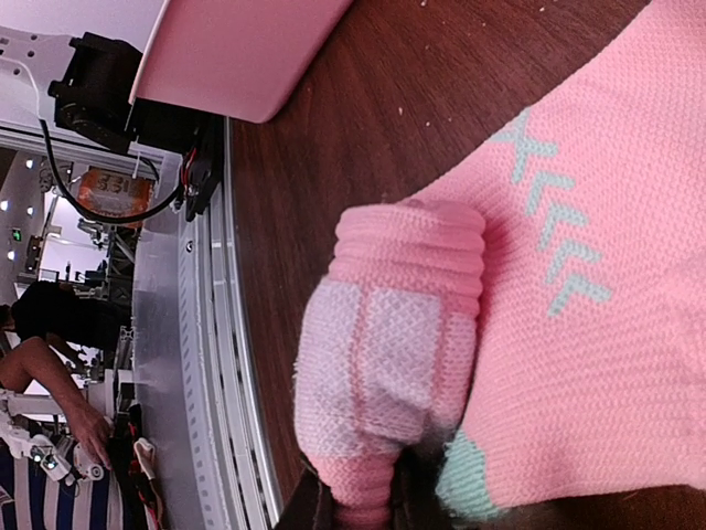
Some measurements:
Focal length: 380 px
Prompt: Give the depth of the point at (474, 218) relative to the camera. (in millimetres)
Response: 80 millimetres

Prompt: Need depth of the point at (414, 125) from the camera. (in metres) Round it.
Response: 0.11 metres

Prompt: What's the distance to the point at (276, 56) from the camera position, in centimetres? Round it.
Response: 17 centimetres

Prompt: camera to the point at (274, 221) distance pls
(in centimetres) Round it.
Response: 18 centimetres

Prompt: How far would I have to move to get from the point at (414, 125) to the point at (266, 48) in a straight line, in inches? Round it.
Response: 4 inches

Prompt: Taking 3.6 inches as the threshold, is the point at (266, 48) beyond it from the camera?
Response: Yes

